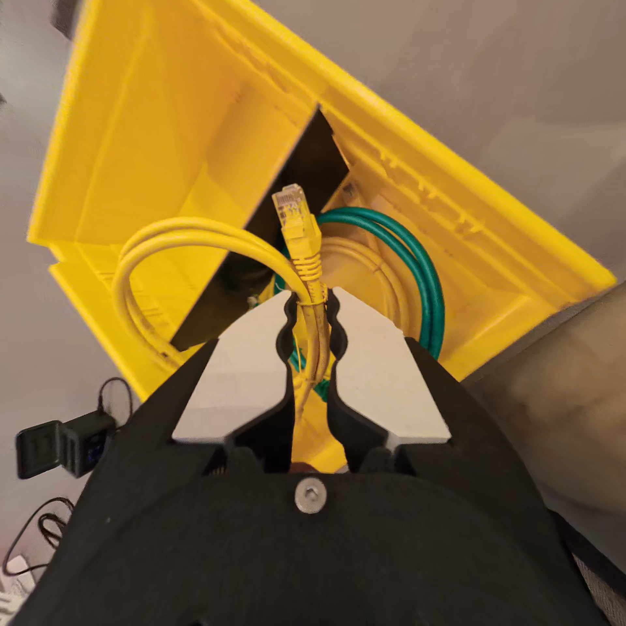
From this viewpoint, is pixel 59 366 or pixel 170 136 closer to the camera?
pixel 170 136

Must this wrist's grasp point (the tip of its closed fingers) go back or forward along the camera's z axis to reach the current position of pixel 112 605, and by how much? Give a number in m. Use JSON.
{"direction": "back", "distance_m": 0.105}

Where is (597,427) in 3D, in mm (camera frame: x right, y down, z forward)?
(171, 68, 157)

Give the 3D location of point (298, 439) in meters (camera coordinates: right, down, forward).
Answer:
(-0.012, 0.106, 0.220)

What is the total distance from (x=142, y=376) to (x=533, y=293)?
0.24 m

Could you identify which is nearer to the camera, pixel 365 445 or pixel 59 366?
pixel 365 445

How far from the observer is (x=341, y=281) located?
8.46 inches

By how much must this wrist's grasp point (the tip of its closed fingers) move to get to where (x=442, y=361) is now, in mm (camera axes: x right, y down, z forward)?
(76, 39, 12)

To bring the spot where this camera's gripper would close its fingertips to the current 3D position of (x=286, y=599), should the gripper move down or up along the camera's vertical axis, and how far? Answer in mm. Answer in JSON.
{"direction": "down", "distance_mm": 52}

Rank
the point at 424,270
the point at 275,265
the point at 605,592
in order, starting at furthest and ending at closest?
the point at 605,592
the point at 424,270
the point at 275,265

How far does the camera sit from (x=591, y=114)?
14.6 centimetres

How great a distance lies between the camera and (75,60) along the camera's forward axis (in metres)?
0.16

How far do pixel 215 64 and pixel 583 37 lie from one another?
9.24 inches

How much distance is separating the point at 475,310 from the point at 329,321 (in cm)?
10.0

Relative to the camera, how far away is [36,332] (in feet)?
1.51

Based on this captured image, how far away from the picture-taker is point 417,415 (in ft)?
0.22

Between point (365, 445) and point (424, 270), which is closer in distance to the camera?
point (365, 445)

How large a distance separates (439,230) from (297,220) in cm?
8.8

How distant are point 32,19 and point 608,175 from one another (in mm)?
647

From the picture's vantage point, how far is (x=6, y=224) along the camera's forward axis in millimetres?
455

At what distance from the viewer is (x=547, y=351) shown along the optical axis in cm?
17.8

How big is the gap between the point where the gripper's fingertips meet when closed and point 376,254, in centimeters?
7.4

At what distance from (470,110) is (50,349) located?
646 mm

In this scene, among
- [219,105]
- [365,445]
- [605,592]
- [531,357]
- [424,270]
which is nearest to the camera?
[365,445]

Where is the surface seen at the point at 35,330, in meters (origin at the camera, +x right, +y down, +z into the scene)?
(-0.488, 0.031, 0.462)

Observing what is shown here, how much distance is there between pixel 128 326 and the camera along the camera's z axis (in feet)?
0.53

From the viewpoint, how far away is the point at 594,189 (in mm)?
149
